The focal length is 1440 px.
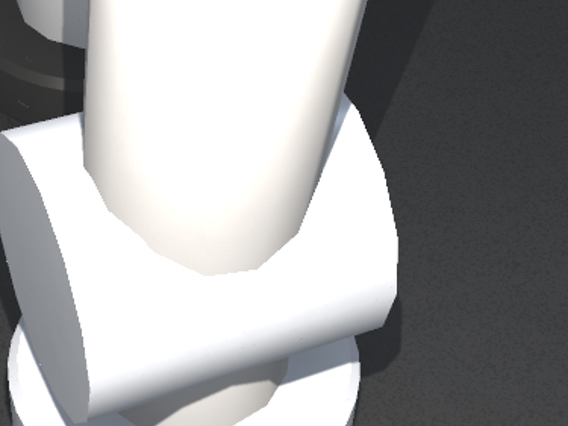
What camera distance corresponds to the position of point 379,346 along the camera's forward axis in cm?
63.0

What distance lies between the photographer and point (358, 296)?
1.667 feet

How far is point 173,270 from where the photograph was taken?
47.3 cm

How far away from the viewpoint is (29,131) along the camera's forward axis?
1.632 ft

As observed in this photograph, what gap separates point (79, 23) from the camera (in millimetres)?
699

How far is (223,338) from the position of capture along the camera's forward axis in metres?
0.49

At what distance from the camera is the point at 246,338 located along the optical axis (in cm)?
49.4

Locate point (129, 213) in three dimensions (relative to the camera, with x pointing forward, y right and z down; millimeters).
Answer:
(462, -50, 0)

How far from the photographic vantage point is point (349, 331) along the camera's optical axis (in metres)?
0.53

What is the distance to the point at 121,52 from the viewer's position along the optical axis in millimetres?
408
